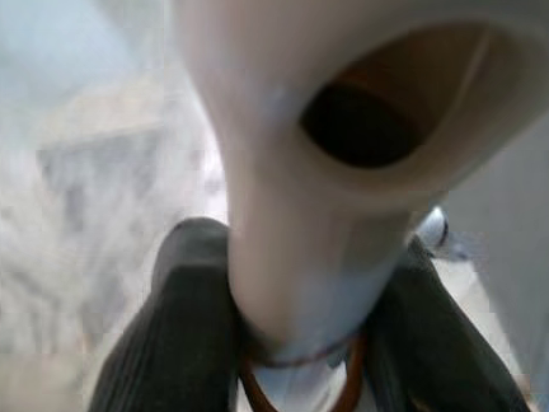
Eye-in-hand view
(1) What's the camera's distance to point (5, 258)?
Solution: 783 mm.
(2) Find the distance between point (113, 60) and point (8, 270).
Solution: 369 mm.
(3) Tell me how far into the scene point (8, 270) sits, measured from the camera.
Solution: 786 mm.
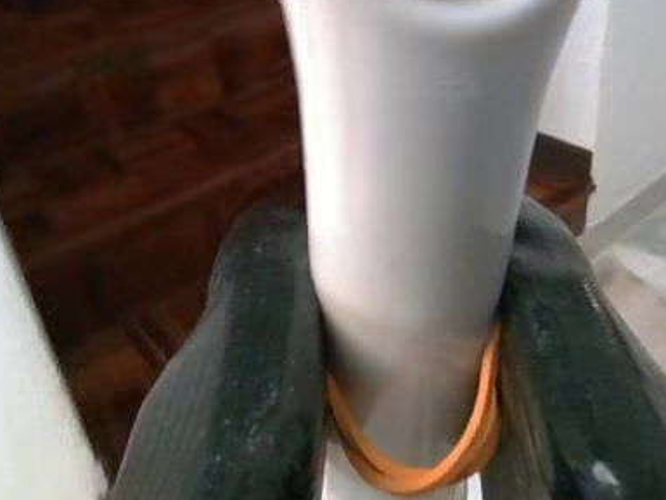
(4) What's the camera's distance to point (372, 428)?
Solution: 78 mm.
(5) Find the distance between point (490, 352) and point (338, 168).
Solution: 28 mm.
(6) Tell me how far into the scene point (338, 168) sits, measured from the camera.
Solution: 63 mm.
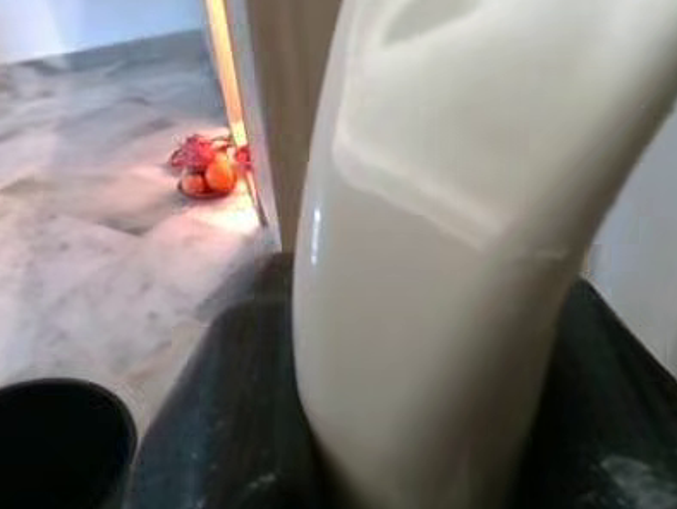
(7) What's the camera's distance to point (342, 475)?
Solution: 65 mm.
(8) Find the distance between point (657, 107) and point (607, 40).
Solution: 10 mm.
(9) Tell me how far into the scene point (377, 477) sits, measured from the camera.
Solution: 64 mm.
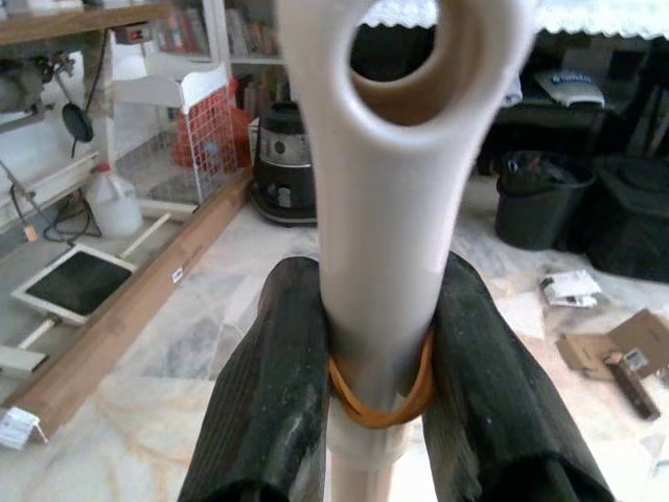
(10) What's the camera's distance to point (238, 315)?
Solution: 1187 mm.
(11) Find the distance between point (476, 45) and point (443, 227).
Solution: 32 mm.
(12) Tell me how far into the scene point (398, 373) sits, measured from the camera.
Solution: 78 mm.
